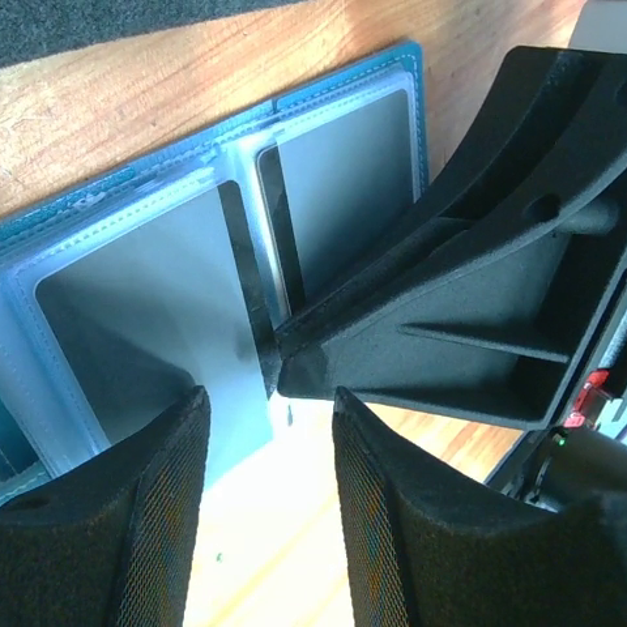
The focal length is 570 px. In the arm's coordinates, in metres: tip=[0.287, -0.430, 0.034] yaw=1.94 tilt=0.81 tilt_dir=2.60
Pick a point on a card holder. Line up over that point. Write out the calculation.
Card holder: at (114, 299)
Going straight down, the gripper lands at: (233, 370)
Offset right in the picture ≈ -0.032 m
Offset up in the picture ≈ 0.030 m
Picture right, in the arm's axes = (cos(yaw), sin(yaw)) = (cos(1.94), sin(1.94)) = (-0.361, 0.933)
Picture up, in the arm's axes = (-sin(yaw), cos(yaw)) = (-0.933, -0.361)
Move = offset right × picture right + offset up × picture up = -0.032 × (-0.361, 0.933) + 0.030 × (-0.933, -0.361) = (-0.016, -0.041) m
Goal = tip + move = (0.287, -0.430) + (-0.016, -0.041) = (0.271, -0.471) m
Length of the move = √((-0.016)² + (-0.041)²) = 0.044 m
Lined up before moving (within 0.02 m)? 0.044 ≥ 0.02, so no
